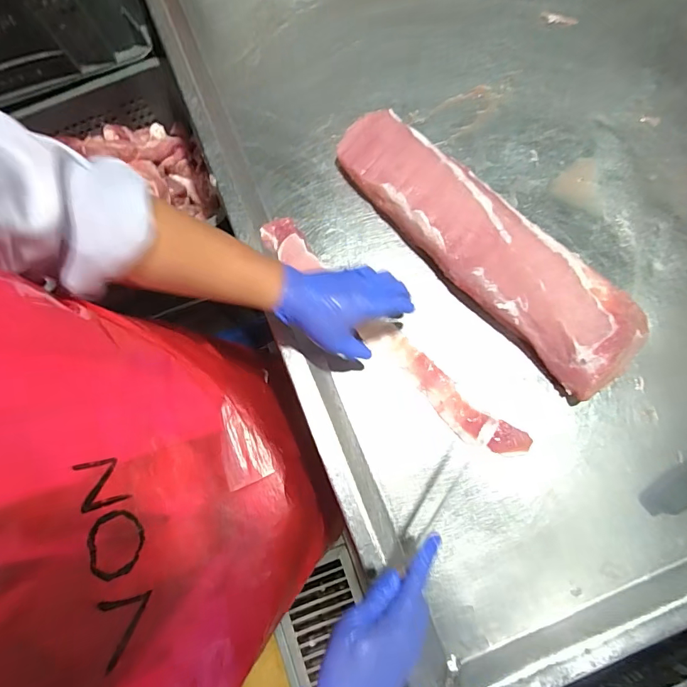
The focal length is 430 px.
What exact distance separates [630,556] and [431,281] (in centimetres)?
40.1

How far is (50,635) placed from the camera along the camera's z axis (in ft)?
0.568

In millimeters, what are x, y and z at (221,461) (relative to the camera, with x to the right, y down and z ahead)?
(-91, 88, 321)

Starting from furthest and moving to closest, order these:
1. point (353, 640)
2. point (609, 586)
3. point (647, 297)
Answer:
point (647, 297) → point (609, 586) → point (353, 640)

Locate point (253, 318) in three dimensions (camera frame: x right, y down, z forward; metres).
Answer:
(-0.238, -0.066, 1.135)

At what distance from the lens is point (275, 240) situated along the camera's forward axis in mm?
584

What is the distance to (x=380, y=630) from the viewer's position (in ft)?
1.224

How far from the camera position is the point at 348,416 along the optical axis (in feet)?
1.824

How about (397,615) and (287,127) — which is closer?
(397,615)

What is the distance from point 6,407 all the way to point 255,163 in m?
0.526

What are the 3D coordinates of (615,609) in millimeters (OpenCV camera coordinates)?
(299, 293, 473)

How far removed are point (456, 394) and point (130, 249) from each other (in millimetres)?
395

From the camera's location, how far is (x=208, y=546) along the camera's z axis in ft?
0.906

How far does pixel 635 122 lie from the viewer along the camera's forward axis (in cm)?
63.1

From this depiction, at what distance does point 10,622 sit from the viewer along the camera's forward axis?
0.532 feet

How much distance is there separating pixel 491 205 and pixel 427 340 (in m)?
0.189

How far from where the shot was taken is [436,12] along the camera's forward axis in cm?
68.9

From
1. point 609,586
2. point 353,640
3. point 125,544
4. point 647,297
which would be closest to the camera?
point 125,544

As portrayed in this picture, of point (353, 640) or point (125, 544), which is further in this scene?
point (353, 640)

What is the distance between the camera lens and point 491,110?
644 mm

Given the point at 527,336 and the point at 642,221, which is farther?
the point at 642,221

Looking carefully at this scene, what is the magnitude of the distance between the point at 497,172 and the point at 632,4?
0.385 meters
